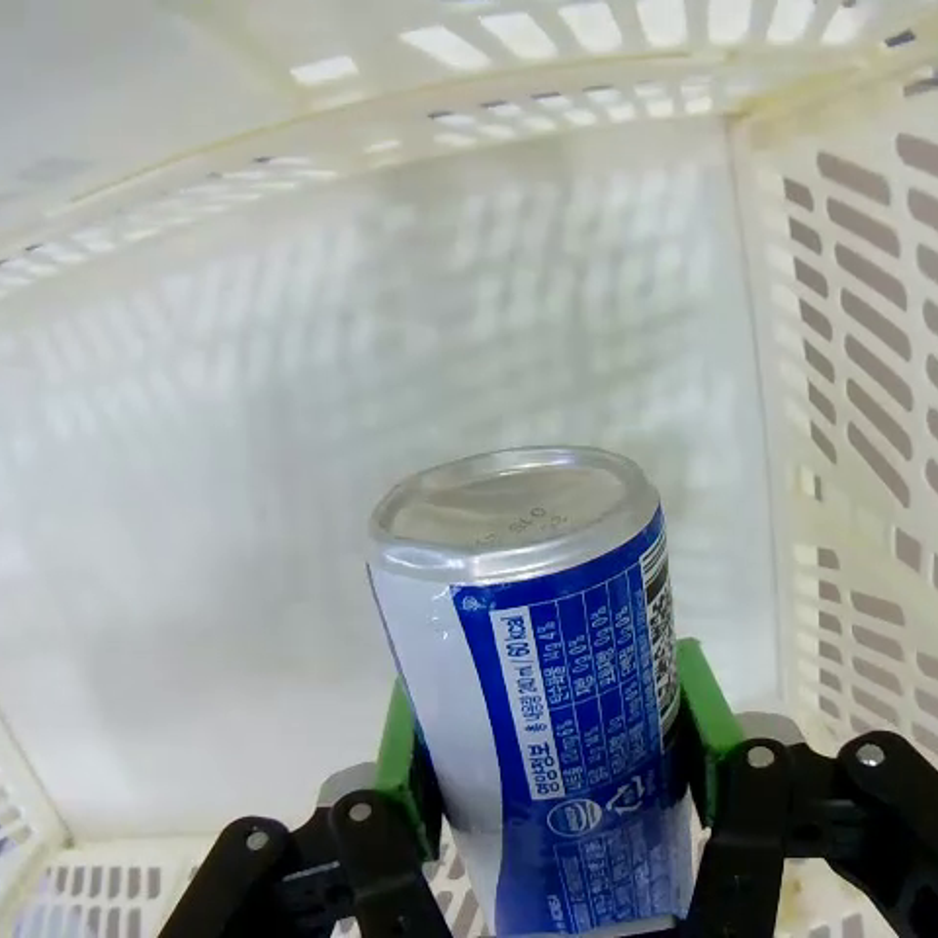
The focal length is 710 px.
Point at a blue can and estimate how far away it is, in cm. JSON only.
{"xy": [538, 684], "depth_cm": 10.3}
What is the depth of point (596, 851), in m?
0.11
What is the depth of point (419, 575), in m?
0.10
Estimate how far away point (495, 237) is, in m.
0.20
